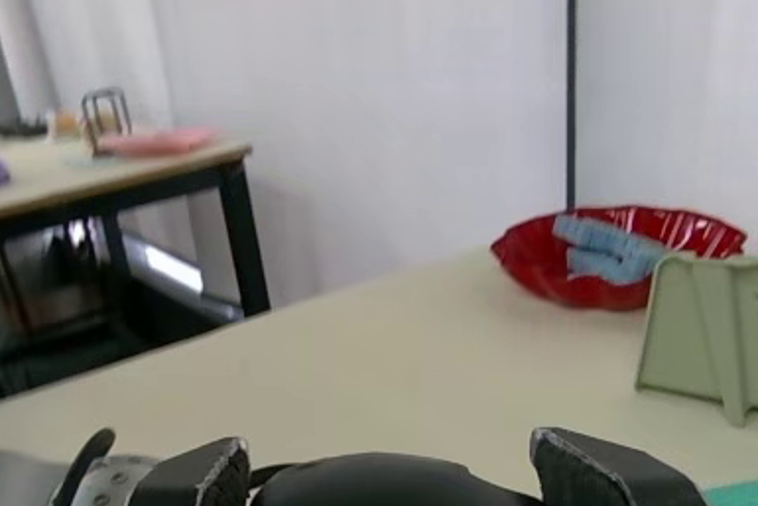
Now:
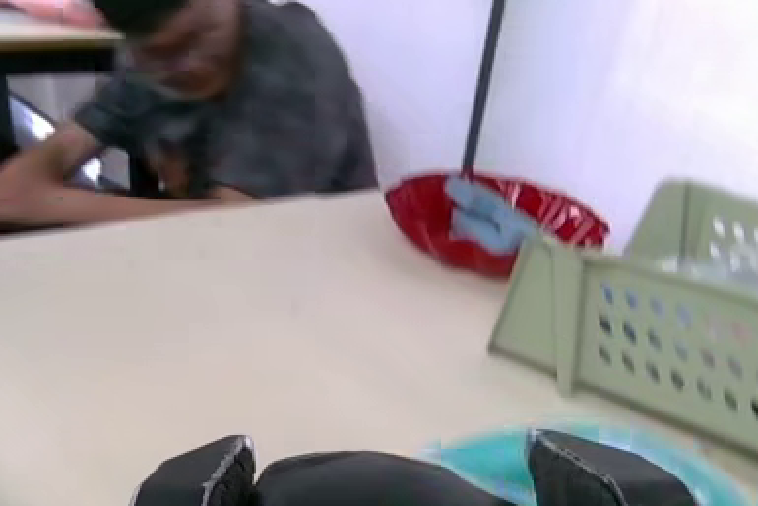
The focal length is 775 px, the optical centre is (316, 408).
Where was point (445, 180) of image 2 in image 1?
[552, 220]
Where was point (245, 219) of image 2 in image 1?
[350, 300]
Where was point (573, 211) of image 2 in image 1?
[700, 224]
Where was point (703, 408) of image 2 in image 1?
out of view
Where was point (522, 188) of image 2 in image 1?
[637, 211]
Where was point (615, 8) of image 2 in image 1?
[702, 10]
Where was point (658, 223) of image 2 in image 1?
out of view
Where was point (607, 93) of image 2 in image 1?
[712, 97]
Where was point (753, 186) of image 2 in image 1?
out of view
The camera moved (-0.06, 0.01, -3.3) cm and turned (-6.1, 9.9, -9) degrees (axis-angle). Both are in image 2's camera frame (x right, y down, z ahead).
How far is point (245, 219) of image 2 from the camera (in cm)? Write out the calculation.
In image 1: (350, 300)
Lens distortion: small
With the camera's turn undone = (350, 300) rotated by (6.1, -9.9, 9) degrees = (239, 210)
Disparity in y = 210 − 219 = -9 px, too small to triangulate
Depth ≈ 85.0 cm
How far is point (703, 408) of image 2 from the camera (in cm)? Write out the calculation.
In image 1: out of view, so can't triangulate
Depth ≈ 52.4 cm
